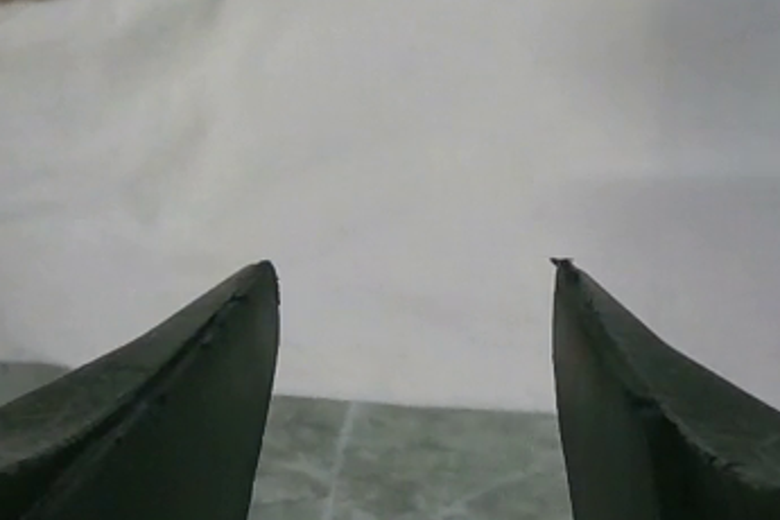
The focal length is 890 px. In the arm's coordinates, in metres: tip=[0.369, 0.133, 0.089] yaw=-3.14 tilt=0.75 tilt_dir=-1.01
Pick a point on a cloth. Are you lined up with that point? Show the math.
Cloth: at (774, 41)
Spot straight below the gripper: (560, 183)
Error right in the image ≈ 0.046 m
Error up in the image ≈ 0.037 m
Image right, in the arm's axes = (cos(yaw), sin(yaw)) = (cos(-3.14), sin(-3.14)) = (-1.000, -0.002)
Image up, in the arm's axes = (-sin(yaw), cos(yaw)) = (0.002, -1.000)
Move = error right × image right + error up × image up = 0.046 × (-1.000, -0.002) + 0.037 × (0.002, -1.000) = (-0.046, -0.037) m
New position = tip + move = (0.369, 0.133) + (-0.046, -0.037) = (0.323, 0.096) m
Distance to move = √((-0.046)² + (-0.037)²) = 0.059 m
Lined up (within 0.02 m)? 0.059 ≥ 0.02, so no
